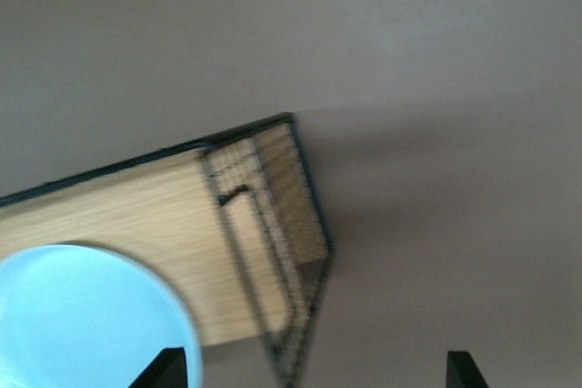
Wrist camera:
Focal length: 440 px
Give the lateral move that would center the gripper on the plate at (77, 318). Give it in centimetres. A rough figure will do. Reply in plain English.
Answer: That's 21 cm to the left.
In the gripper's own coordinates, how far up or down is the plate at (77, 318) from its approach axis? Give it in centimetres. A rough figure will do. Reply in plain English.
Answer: Move 6 cm down.
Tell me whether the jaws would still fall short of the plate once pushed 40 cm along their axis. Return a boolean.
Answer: False
